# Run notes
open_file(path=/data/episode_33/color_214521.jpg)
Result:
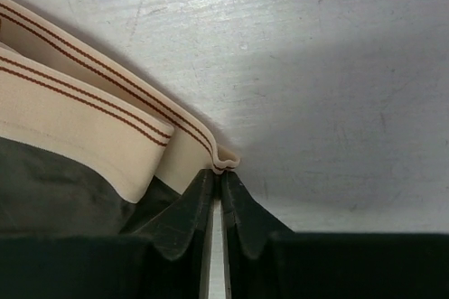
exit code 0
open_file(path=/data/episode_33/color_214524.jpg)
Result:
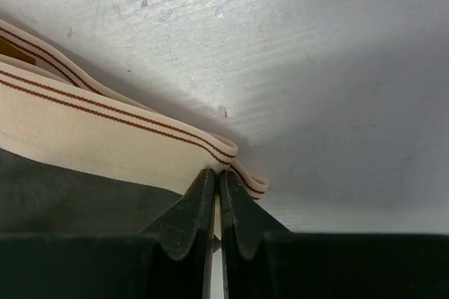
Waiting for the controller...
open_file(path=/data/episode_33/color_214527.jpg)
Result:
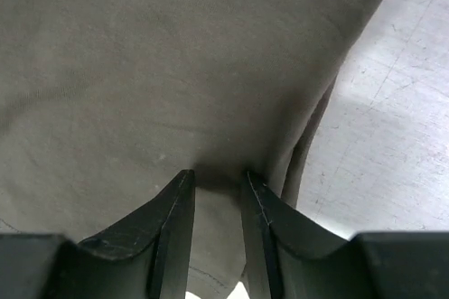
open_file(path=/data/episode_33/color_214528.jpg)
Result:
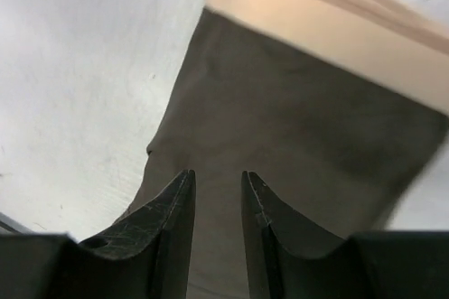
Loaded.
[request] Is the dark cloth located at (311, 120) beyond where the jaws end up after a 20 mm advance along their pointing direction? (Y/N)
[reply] Y
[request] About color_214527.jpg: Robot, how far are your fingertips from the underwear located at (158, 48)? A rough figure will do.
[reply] approximately 55 mm
